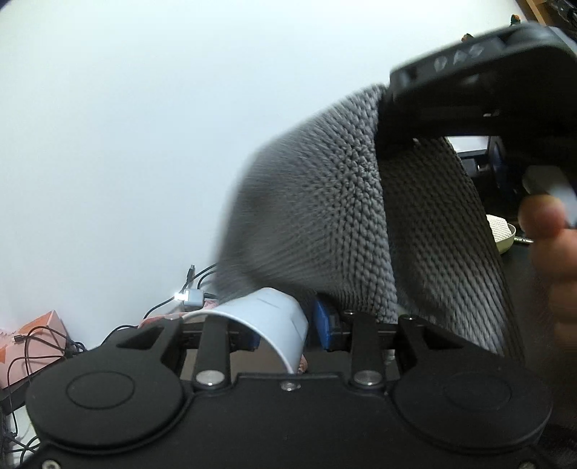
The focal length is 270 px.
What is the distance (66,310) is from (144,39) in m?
0.375

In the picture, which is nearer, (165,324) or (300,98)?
(165,324)

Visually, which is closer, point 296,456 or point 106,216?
point 296,456

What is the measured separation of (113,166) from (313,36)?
0.308 meters

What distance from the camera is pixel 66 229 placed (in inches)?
10.06

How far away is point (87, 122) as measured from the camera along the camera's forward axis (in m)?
0.245

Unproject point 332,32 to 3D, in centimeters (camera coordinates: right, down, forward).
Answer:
(6.2, -28.6, 29.8)

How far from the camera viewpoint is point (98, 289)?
0.273 meters

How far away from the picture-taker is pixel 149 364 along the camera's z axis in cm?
6.1

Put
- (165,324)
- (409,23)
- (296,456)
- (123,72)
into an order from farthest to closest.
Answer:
(409,23) > (123,72) > (165,324) > (296,456)

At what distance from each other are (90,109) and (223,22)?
206 mm

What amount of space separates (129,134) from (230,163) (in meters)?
0.132

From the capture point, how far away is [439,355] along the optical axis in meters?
0.065

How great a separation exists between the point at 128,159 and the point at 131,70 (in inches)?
4.74

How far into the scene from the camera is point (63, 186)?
24.8cm

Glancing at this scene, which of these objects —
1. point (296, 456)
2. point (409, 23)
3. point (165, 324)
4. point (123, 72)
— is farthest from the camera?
point (409, 23)

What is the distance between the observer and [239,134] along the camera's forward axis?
0.960 feet

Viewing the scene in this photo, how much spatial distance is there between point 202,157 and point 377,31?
0.327 metres

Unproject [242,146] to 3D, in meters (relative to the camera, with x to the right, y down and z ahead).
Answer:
(-0.052, -0.102, 0.295)

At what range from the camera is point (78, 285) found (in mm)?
266

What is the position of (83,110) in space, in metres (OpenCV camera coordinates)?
(-0.260, -0.158, 0.241)

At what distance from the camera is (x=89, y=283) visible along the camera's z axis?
10.61 inches

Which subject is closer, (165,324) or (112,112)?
(165,324)
